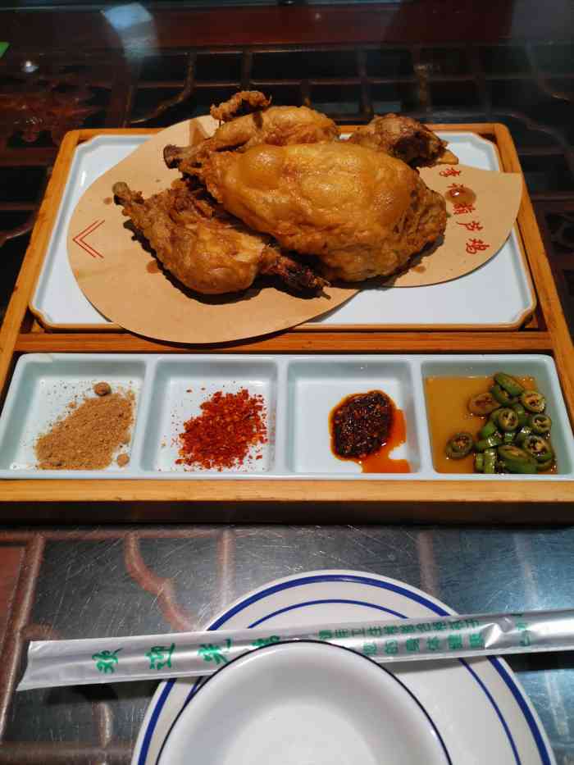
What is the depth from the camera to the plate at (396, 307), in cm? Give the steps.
Edges: (47, 244), (520, 244)
True span parallel to the image plane ~ 34.6 cm
Span in pixels = 520 - 47 = 473 px
Focal length ~ 600 px
Depth = focal length * true span / span in pixels = 600 * 34.6 / 473 = 43.9 cm
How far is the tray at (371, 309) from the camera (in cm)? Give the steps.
Edges: (43, 256), (524, 253)
True span parallel to the image plane ~ 35.2 cm
Span in pixels = sqrt((524 - 43)**2 + (256 - 253)**2) = 481 px
Depth = focal length * true span / span in pixels = 600 * 35.2 / 481 = 43.9 cm
